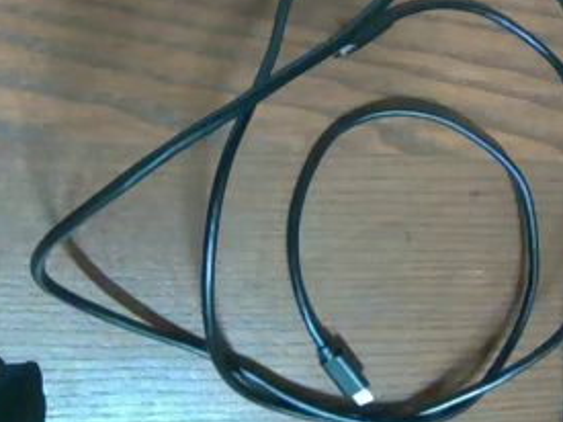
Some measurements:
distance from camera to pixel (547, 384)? The camera is 314 mm from pixel (547, 384).
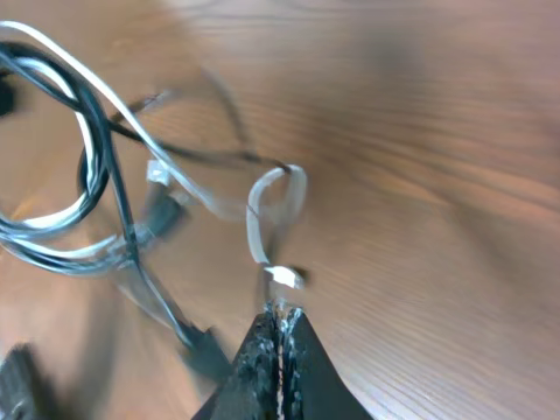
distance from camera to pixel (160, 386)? The camera is 378 mm from pixel (160, 386).
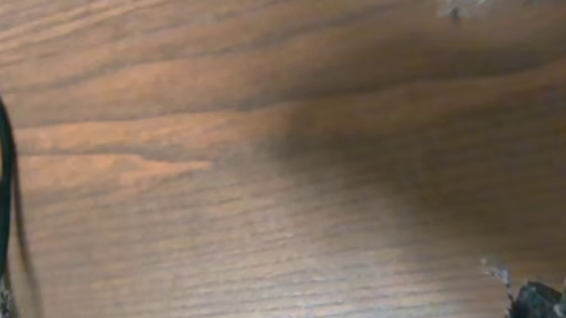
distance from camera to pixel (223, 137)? The camera is 209 mm from pixel (223, 137).
